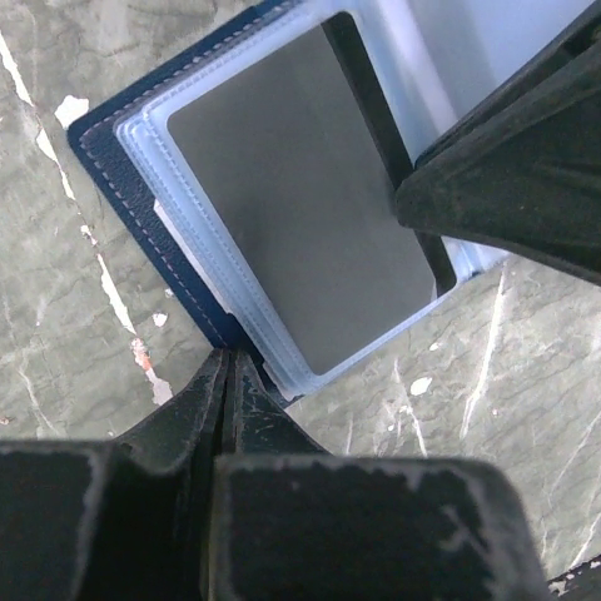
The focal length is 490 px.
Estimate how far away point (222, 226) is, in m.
0.13
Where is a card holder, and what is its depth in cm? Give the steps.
Location: (251, 162)
Opposite edges: (204, 40), (398, 332)
Span in the image = sqrt((398 - 204)**2 + (332 - 40)**2) = 351 px
True span ~ 9.8 cm
Distance from the camera = focal length * true span / span in the image = 490 * 9.8 / 351 = 13.7 cm
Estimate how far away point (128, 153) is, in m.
0.12
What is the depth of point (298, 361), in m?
0.15
